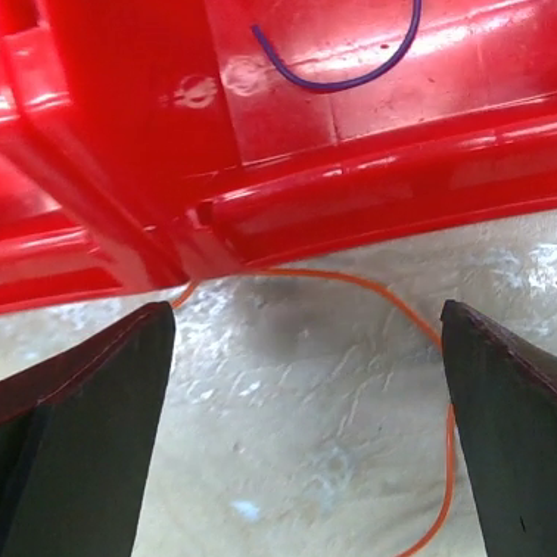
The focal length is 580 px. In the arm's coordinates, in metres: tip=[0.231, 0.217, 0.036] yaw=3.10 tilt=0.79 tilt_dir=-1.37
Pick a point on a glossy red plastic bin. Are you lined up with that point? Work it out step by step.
Glossy red plastic bin: at (68, 124)
Going straight down, the gripper lands at: (324, 299)
Error right in the picture ≈ -0.026 m
Error up in the picture ≈ 0.044 m
Picture right, in the arm's axes = (cos(yaw), sin(yaw)) = (cos(3.10), sin(3.10)) = (-0.999, 0.042)
Picture up, in the arm's axes = (-sin(yaw), cos(yaw)) = (-0.042, -0.999)
Move = error right × picture right + error up × picture up = -0.026 × (-0.999, 0.042) + 0.044 × (-0.042, -0.999) = (0.024, -0.045) m
New position = tip + move = (0.231, 0.217) + (0.024, -0.045) = (0.255, 0.172) m
Distance to move = √(0.024² + (-0.045)²) = 0.051 m
Lined up (within 0.02 m)? 0.051 ≥ 0.02, so no
